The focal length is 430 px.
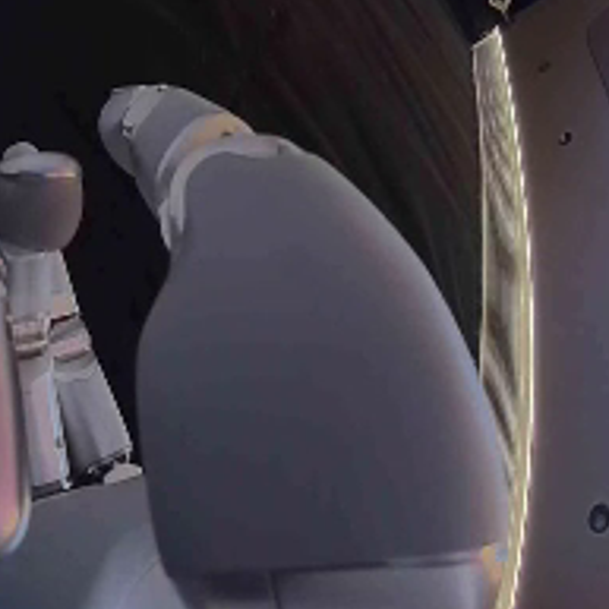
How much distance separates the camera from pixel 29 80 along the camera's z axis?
299 millimetres

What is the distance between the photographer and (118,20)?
1.279 ft

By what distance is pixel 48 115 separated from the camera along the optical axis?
0.323m

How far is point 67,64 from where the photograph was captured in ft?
1.102

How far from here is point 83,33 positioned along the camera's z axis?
0.349 metres
